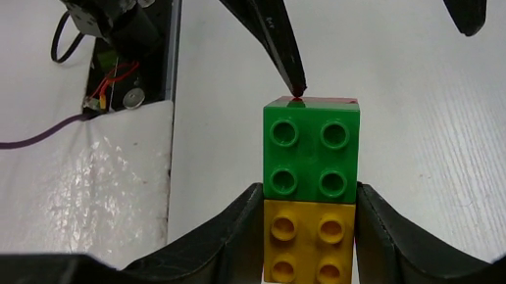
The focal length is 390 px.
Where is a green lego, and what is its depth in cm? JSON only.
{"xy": [311, 133], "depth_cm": 12.7}
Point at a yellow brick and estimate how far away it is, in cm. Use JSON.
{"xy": [309, 236], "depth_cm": 13.1}
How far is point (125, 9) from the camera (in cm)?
43.9
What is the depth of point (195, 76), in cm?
48.7
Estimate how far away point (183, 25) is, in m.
0.535
